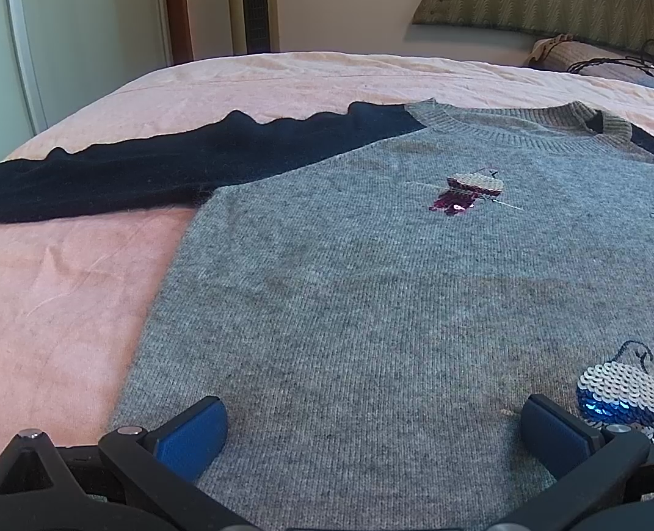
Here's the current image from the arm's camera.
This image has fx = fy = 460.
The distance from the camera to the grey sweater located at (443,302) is 7.2 in.
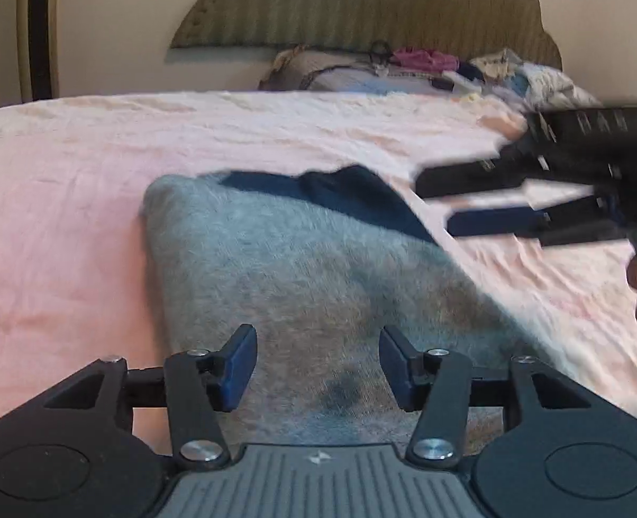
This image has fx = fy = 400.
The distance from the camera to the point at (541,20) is 62.3 in.
